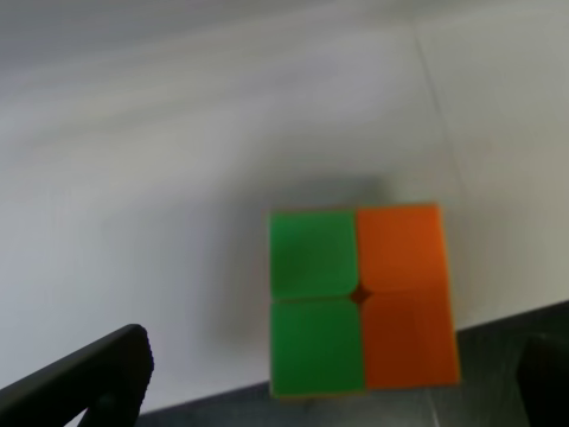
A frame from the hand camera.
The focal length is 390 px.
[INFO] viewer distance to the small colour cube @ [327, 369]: 10.9 cm
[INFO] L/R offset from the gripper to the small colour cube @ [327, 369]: Left by 0.2 cm
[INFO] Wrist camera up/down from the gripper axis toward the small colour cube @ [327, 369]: Down
